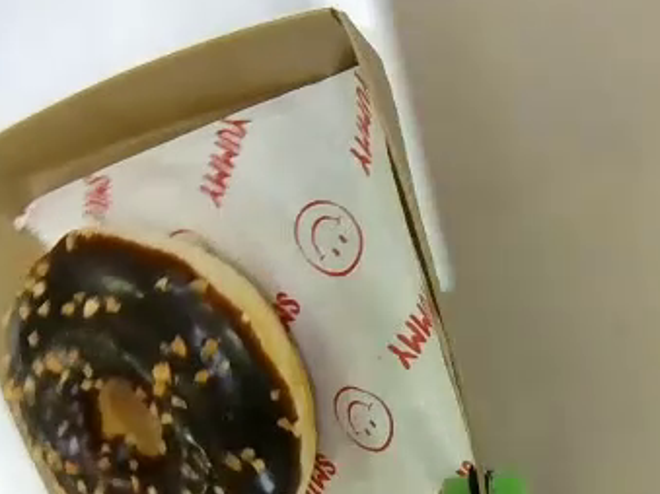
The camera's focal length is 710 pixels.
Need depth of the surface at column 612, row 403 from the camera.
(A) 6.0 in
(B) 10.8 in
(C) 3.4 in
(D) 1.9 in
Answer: (B) 10.8 in
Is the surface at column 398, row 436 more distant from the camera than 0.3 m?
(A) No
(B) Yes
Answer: (A) No
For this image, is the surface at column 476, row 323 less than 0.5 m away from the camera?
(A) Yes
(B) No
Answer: (A) Yes
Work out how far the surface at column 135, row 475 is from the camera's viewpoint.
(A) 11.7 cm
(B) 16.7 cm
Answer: (B) 16.7 cm
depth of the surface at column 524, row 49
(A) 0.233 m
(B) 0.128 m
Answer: (A) 0.233 m
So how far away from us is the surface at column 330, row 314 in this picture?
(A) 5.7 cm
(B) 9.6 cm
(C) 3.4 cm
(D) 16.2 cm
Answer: (D) 16.2 cm
